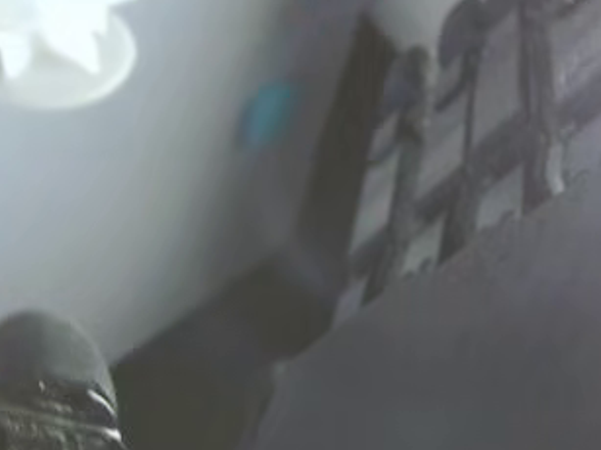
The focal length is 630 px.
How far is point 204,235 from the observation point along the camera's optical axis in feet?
2.078

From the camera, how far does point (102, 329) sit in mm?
632

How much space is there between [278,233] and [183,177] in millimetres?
239

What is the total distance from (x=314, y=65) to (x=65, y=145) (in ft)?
0.707

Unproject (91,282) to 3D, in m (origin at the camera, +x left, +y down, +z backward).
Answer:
(0.163, 0.043, -0.557)

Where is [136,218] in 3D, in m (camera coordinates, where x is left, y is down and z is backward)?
(0.125, -0.007, -0.531)

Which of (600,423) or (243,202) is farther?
(243,202)

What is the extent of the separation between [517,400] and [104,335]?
619 millimetres

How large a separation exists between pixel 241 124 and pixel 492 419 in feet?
1.585

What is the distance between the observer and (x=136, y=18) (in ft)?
1.222

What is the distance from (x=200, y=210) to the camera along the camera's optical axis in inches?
23.29

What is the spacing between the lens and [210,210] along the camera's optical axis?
1.982 feet

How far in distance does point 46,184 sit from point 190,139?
0.351ft

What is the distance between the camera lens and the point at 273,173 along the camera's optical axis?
0.636 m

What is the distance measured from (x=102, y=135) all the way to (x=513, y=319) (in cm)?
39.8

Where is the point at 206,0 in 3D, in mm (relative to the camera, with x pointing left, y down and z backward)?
(58, -139, -399)

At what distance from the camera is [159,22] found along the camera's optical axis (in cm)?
38.5

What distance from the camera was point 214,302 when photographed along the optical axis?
742mm

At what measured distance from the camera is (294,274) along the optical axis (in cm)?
77.7
